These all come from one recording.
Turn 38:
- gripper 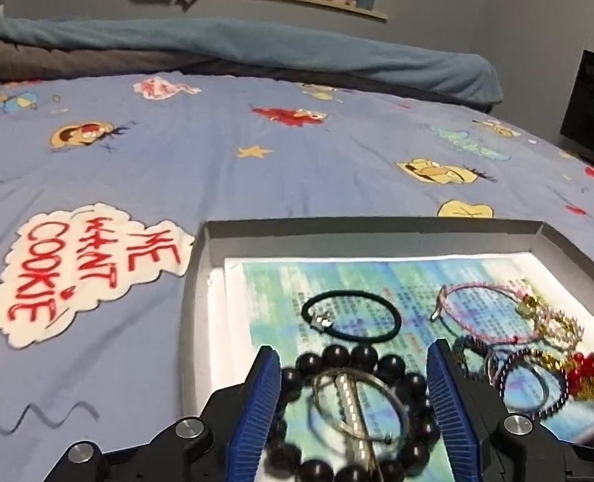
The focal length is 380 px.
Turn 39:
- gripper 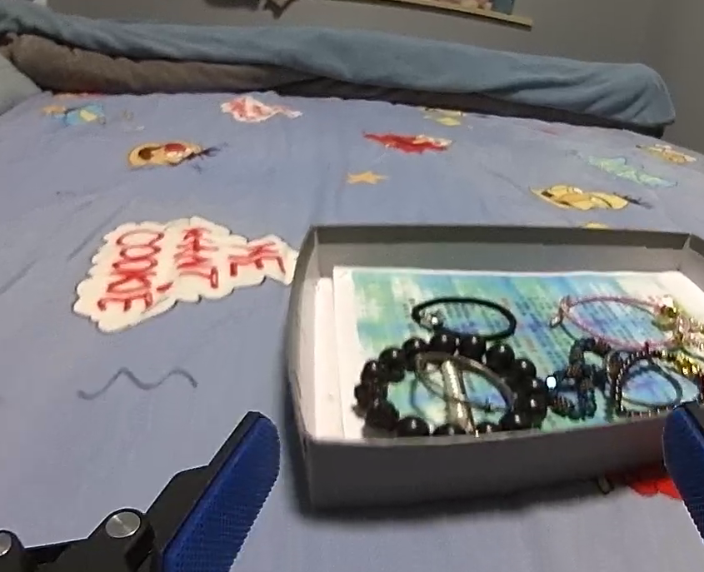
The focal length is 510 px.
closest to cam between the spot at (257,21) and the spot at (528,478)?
The spot at (528,478).
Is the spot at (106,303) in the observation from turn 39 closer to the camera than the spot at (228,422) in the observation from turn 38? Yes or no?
No.
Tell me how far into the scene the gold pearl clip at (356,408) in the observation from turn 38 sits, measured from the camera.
Roughly 165mm.
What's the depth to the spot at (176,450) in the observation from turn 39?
Roughly 189mm.
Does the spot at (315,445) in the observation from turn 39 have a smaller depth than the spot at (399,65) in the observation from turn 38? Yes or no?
Yes.
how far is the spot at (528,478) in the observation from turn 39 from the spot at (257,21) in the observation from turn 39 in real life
Roughly 2235mm.
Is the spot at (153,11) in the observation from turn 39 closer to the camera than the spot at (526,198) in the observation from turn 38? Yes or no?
No.
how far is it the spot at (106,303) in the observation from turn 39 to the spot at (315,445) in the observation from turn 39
Roughly 185mm.
